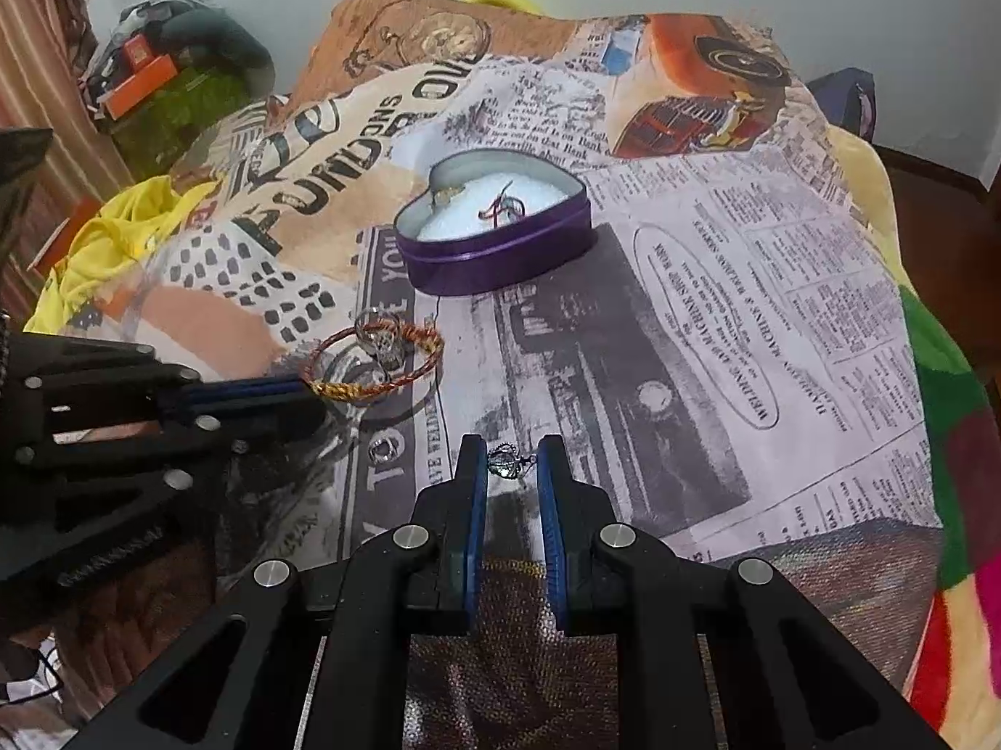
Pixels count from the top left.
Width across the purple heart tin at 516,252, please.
Looks like 9.7 cm.
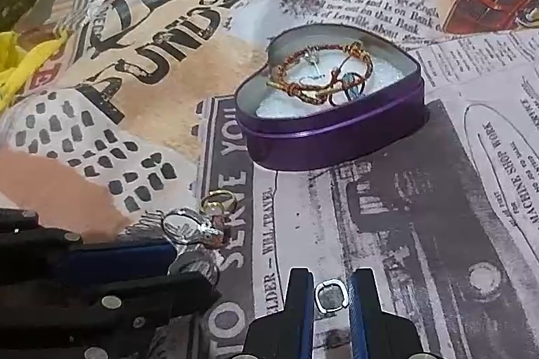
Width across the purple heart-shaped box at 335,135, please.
Looks like 9.7 cm.
